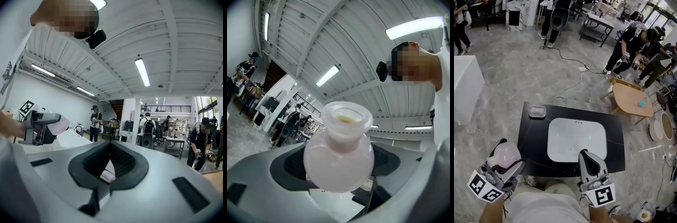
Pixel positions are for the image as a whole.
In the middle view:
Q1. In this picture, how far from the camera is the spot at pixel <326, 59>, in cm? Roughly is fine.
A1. 159 centimeters.

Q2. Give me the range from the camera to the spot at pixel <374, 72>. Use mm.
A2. 1381 millimeters.

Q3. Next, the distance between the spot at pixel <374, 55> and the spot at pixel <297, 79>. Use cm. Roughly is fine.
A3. 306 centimeters.

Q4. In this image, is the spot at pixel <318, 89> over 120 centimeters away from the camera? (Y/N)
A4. Y.

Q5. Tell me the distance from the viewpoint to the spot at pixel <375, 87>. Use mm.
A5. 1697 millimeters.

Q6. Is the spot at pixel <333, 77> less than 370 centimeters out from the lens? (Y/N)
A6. Y.

